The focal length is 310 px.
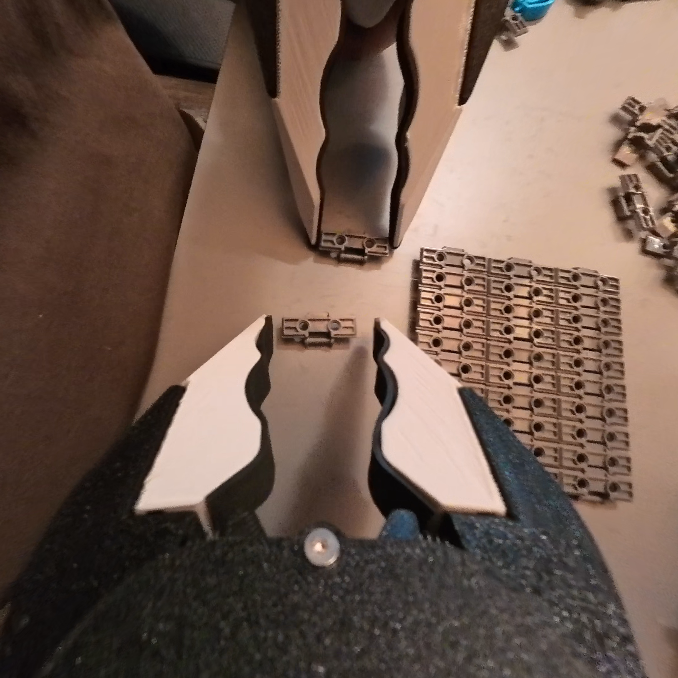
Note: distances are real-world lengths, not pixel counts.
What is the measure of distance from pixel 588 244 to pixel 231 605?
0.800ft

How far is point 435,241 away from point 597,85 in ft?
0.556

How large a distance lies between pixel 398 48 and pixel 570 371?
172 millimetres

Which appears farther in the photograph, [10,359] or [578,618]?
[10,359]

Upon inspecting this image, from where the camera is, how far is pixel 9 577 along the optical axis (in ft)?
0.367

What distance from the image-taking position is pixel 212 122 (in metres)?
0.186

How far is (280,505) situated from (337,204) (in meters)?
0.165

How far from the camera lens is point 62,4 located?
14.5cm

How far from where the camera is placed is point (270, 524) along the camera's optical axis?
5.59 inches

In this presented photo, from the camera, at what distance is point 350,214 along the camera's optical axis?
18.3 cm

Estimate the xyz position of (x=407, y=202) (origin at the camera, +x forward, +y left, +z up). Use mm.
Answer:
(155, -33, 67)

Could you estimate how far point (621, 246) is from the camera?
0.646 feet

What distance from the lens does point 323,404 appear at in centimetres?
15.7

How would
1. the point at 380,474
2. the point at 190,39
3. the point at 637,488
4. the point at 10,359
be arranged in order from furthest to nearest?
the point at 190,39, the point at 637,488, the point at 10,359, the point at 380,474

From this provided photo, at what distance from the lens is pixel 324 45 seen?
0.411ft

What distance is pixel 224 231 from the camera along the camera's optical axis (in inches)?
6.77

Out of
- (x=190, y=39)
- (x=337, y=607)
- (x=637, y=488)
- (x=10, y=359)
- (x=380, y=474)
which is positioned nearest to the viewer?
(x=337, y=607)

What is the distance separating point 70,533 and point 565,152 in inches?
11.49

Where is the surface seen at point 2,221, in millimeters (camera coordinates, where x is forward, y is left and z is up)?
(120, 134, 47)

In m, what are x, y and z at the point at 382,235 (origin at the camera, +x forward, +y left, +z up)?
(0.182, -0.024, 0.059)

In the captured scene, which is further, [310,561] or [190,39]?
[190,39]

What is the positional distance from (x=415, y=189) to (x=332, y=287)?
0.204ft

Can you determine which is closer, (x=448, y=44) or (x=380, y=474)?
(x=380, y=474)
